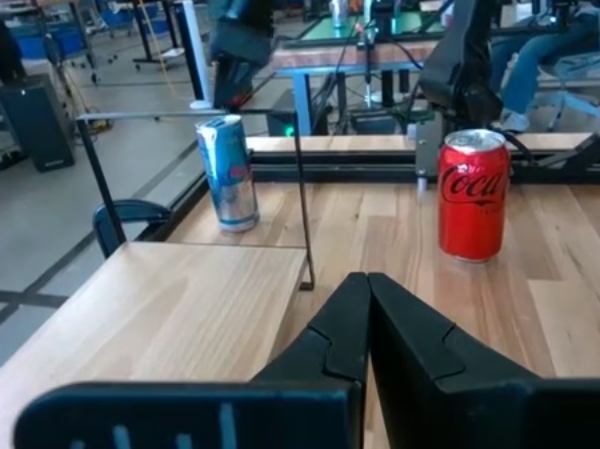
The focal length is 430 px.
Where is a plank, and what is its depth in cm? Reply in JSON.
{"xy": [171, 319], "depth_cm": 34.2}
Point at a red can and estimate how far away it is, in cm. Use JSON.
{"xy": [474, 155], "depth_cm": 38.4}
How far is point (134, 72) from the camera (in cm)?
515.6
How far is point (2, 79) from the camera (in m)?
3.215
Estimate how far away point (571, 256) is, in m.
0.439
